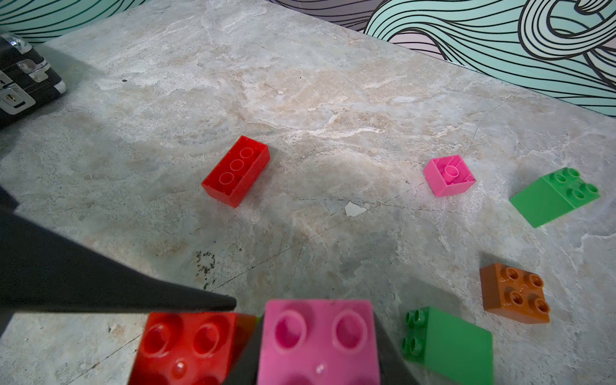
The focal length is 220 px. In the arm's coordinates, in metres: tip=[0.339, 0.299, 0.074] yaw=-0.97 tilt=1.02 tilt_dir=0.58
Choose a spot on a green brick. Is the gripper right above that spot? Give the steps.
Green brick: at (446, 342)
Where the gripper would land: (315, 313)
Gap right in the picture ~ 0.082 m
Gap up in the picture ~ -0.011 m
Picture right, in the arm's axes = (cos(yaw), sin(yaw)) = (cos(-0.97), sin(-0.97)) = (0.565, -0.825)
Picture up, in the arm's axes = (-sin(yaw), cos(yaw)) = (0.825, 0.565)
Move = gap right * picture right + gap up * picture up = 0.082 * (0.565, -0.825) + (-0.011) * (0.825, 0.565) = (0.037, -0.074) m
Target = tip + move = (0.339, 0.299) + (0.037, -0.074) = (0.376, 0.225) m
Length of the move = sqrt(0.037**2 + (-0.074)**2) = 0.083 m
Lined up (within 0.02 m)? 0.083 >= 0.02, so no
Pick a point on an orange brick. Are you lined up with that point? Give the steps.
Orange brick: at (512, 287)
Where the gripper would land: (315, 313)
Gap right in the picture ~ 0.151 m
Gap up in the picture ~ 0.021 m
Picture right, in the arm's axes = (cos(yaw), sin(yaw)) = (cos(-0.97), sin(-0.97)) = (0.565, -0.825)
Picture up, in the arm's axes = (-sin(yaw), cos(yaw)) = (0.825, 0.565)
Move = gap right * picture right + gap up * picture up = 0.151 * (0.565, -0.825) + 0.021 * (0.825, 0.565) = (0.103, -0.113) m
Target = tip + move = (0.339, 0.299) + (0.103, -0.113) = (0.442, 0.186) m
Length of the move = sqrt(0.103**2 + (-0.113)**2) = 0.153 m
Lined up (within 0.02 m)? 0.153 >= 0.02, so no
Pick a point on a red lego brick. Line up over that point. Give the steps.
Red lego brick: at (227, 183)
Where the gripper would land: (315, 313)
Gap right in the picture ~ -0.077 m
Gap up in the picture ~ 0.101 m
Picture right, in the arm's axes = (cos(yaw), sin(yaw)) = (cos(-0.97), sin(-0.97)) = (0.565, -0.825)
Picture up, in the arm's axes = (-sin(yaw), cos(yaw)) = (0.825, 0.565)
Move = gap right * picture right + gap up * picture up = -0.077 * (0.565, -0.825) + 0.101 * (0.825, 0.565) = (0.040, 0.121) m
Target = tip + move = (0.339, 0.299) + (0.040, 0.121) = (0.379, 0.420) m
Length of the move = sqrt(0.040**2 + 0.121**2) = 0.127 m
Lined up before moving (within 0.02 m)? 0.127 >= 0.02, so no
